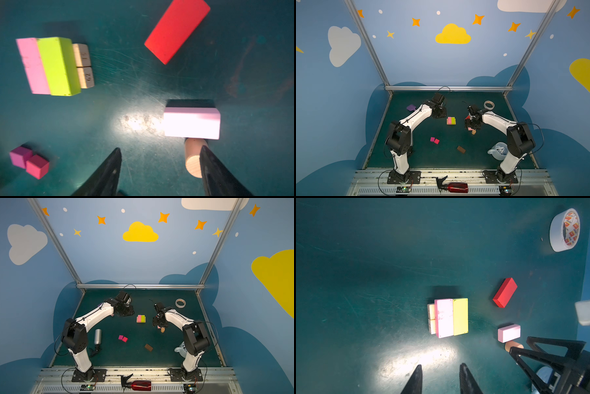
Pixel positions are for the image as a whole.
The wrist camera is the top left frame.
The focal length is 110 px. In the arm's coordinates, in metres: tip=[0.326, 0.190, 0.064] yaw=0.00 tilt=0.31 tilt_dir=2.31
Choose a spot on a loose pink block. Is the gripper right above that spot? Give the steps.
Loose pink block: pixel (191, 124)
Going straight down, the gripper lands at: (163, 128)
Error right in the image ≈ 0.032 m
Error up in the image ≈ 0.008 m
Image right, in the arm's axes = (cos(yaw), sin(yaw)) = (cos(0.00), sin(0.00)) = (1.000, 0.000)
Image up, in the arm's axes = (-sin(yaw), cos(yaw)) = (0.000, 1.000)
Move = error right · image right + error up · image up = 0.032 · (1.000, 0.000) + 0.008 · (0.000, 1.000) = (0.032, 0.008) m
Target = tip + move = (0.326, 0.190) + (0.032, 0.008) = (0.358, 0.198) m
Length of the move = √(0.032² + 0.008²) = 0.033 m
Lined up (within 0.02 m)? 0.033 ≥ 0.02, so no
